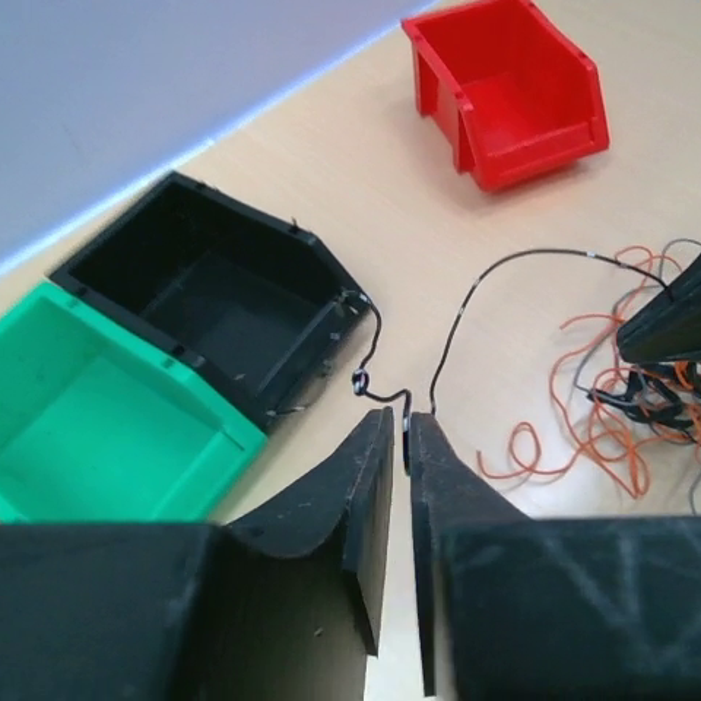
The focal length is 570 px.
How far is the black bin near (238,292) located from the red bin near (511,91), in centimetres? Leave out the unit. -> 33.9
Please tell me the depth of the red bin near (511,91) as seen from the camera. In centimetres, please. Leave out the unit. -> 57.1
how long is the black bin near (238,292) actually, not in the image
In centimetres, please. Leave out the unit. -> 18.4
